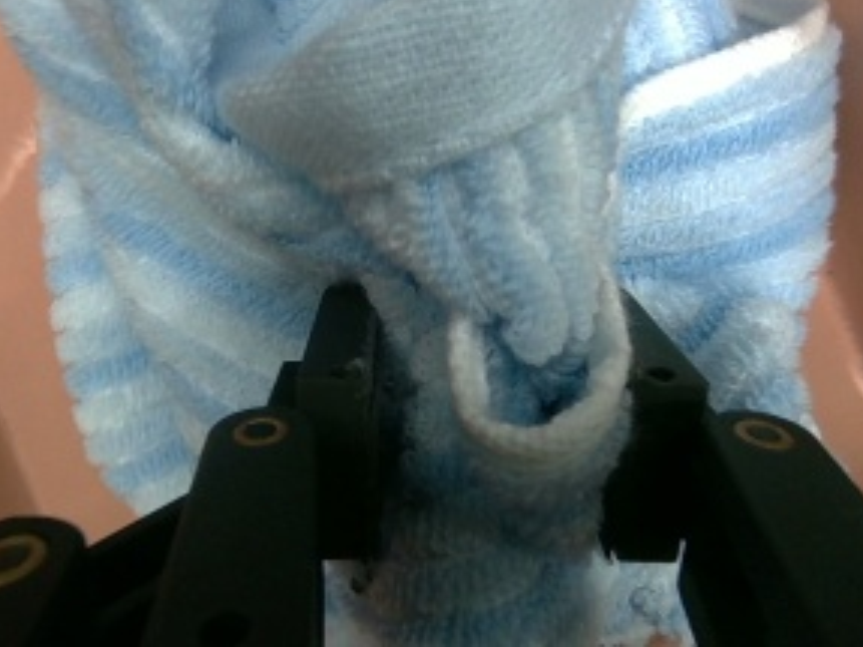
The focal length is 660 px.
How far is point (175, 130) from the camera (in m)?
0.09
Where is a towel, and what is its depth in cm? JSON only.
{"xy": [515, 362], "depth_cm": 8.1}
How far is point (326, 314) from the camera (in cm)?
8.8
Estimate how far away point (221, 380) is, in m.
0.10
